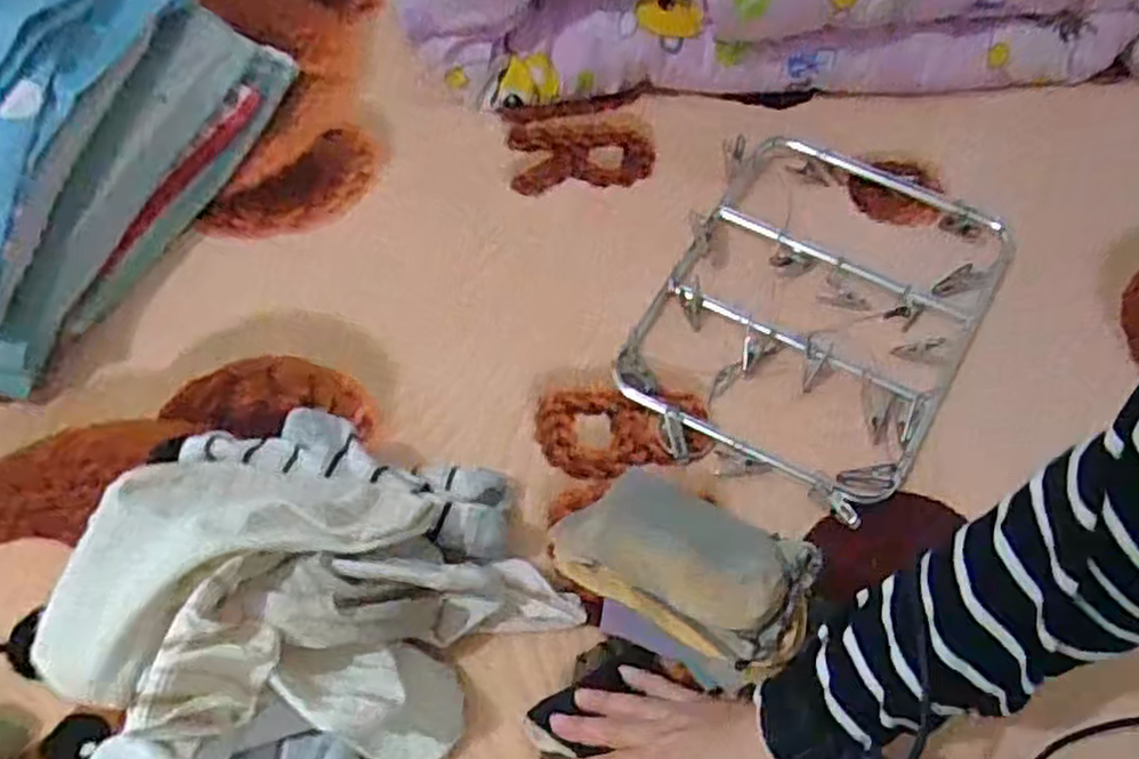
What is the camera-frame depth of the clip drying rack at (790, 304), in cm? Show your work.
Opposite edges: (874, 160), (723, 475)
Physical size parallel to the image plane: about 30.5 cm
Apparent size = sqrt((874 - 723)^2 + (475 - 160)^2) = 349 px
Focal length: about 830 px
Distance = focal length * physical size / apparent size = 830 * 30.5 / 349 = 72.5 cm
